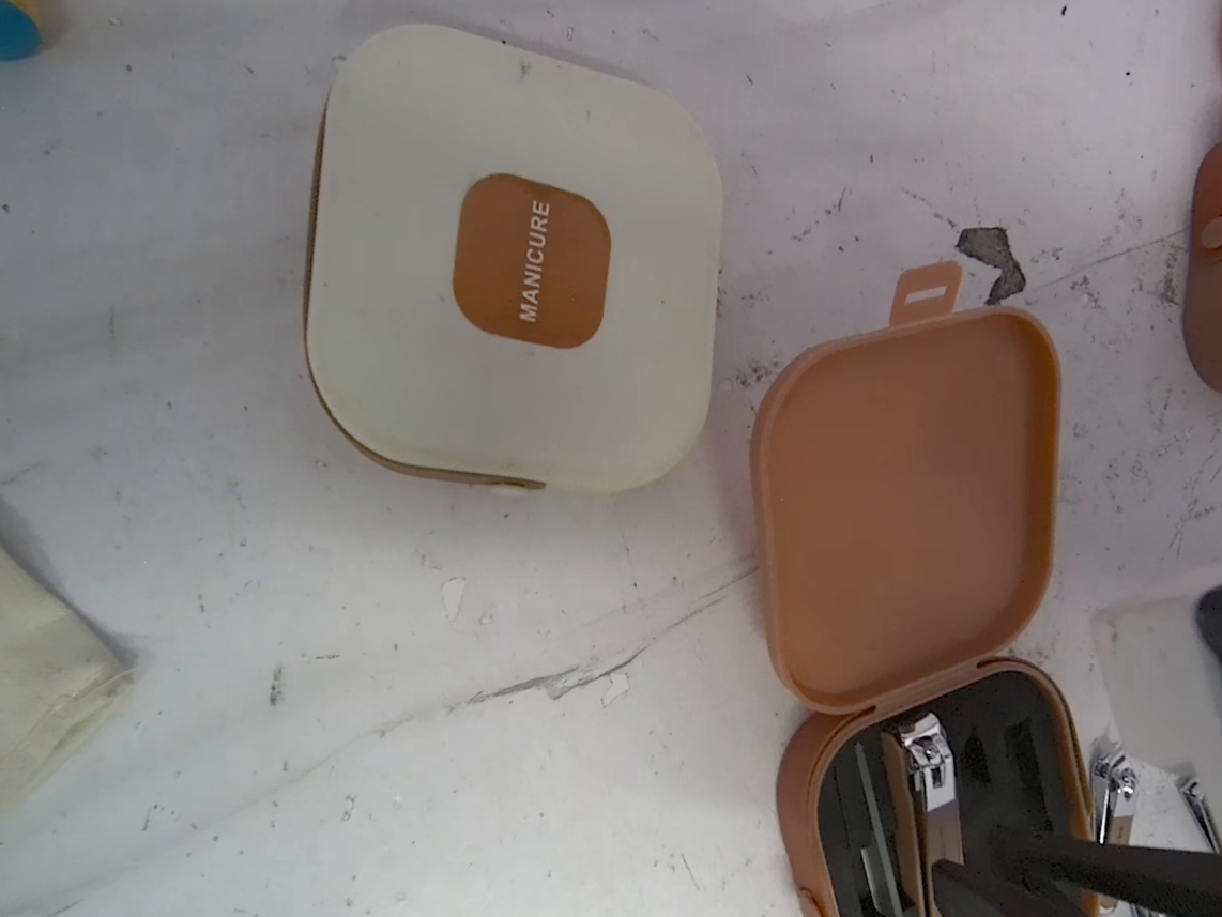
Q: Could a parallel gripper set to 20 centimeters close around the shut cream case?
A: yes
